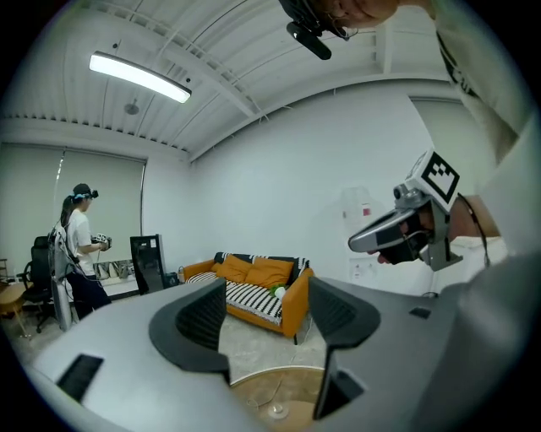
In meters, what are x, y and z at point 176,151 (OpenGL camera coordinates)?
(-2.185, 1.503, -2.396)

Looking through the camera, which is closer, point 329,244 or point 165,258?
point 329,244

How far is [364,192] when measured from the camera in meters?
0.993

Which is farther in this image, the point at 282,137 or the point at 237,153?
the point at 237,153

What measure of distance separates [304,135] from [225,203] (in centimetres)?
168.5

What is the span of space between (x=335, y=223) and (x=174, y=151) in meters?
3.485

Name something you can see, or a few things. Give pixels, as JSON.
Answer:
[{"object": "table", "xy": [278, 407]}]

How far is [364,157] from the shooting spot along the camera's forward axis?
1.155 meters

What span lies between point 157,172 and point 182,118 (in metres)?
1.281

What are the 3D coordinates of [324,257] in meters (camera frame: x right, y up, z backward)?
(0.628, -0.491, -1.383)

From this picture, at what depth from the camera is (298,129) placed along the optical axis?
60.70 inches

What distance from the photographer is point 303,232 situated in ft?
4.977

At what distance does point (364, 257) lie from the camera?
90.0 centimetres

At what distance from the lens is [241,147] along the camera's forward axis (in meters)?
2.057

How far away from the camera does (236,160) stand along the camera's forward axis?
2.107 meters

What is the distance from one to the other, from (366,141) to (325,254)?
139.9 cm

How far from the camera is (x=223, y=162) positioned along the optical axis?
2282 millimetres

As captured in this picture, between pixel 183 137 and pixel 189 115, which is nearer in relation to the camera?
pixel 189 115
